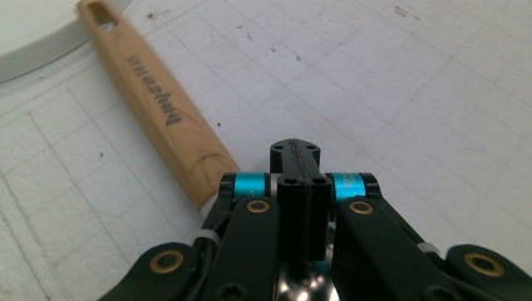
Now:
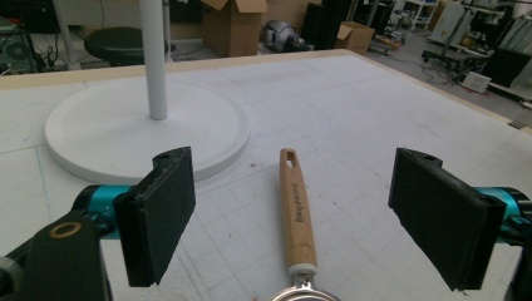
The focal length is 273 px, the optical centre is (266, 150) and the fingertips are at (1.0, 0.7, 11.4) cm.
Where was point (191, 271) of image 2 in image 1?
[23, 237]
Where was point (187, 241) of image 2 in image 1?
[20, 181]
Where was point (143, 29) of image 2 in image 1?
out of view
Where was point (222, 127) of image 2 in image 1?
out of view
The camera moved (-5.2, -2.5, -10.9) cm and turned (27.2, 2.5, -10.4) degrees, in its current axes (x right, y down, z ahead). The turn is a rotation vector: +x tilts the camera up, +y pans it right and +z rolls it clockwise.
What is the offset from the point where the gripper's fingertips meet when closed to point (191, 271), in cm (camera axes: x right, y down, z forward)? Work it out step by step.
In image 1: (23, 237)
Lens distortion: small
With the camera's turn undone = (23, 237) rotated by (-27.2, -2.5, 10.4) degrees = (-105, 358)
Disparity in x = -105 - 191 = -296 px
Pixels from centre = -105 - 266 = -371 px
Depth = (focal length × move right - pixels from centre × move ahead) / disparity = (273 × (-5.2) - (-371) × (-10.9)) / (-296) = (-1419.6 - 4043.9) / (-296) = -5463.5 / (-296) = 18.5 cm
Right of the camera = (x - centre x) × depth / focal length = (191 - 266) × 18.5 / 273 = -5.1 cm
Down from the camera = (y - centre y) × depth / focal length = (271 - 150) × 18.5 / 273 = 8.2 cm
Offset = (right, down, depth) - fingertips = (-5.1, 8.2, 18.5) - (1.0, 0.7, 11.4) = (-6.1, 7.5, 7.1) cm
Is that point where the fingertips would close? no
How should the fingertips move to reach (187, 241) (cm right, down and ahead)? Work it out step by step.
In image 1: (20, 181)
Lens distortion: small
With the camera's turn undone = (20, 181) rotated by (-27.2, -2.5, 10.4) degrees = (-56, 275)
Disparity in x = -56 - 187 = -243 px
Pixels from centre = -56 - 266 = -322 px
Depth = (focal length × move right - pixels from centre × move ahead) / disparity = (273 × (-5.2) - (-322) × (-10.9)) / (-243) = (-1419.6 - 3509.8) / (-243) = -4929.4 / (-243) = 20.3 cm
Right of the camera = (x - centre x) × depth / focal length = (187 - 266) × 20.3 / 273 = -5.9 cm
Down from the camera = (y - centre y) × depth / focal length = (241 - 150) × 20.3 / 273 = 6.8 cm
Offset = (right, down, depth) - fingertips = (-5.9, 6.8, 20.3) - (1.0, 0.7, 11.4) = (-6.9, 6.1, 8.9) cm
Is that point where the fingertips would close? no
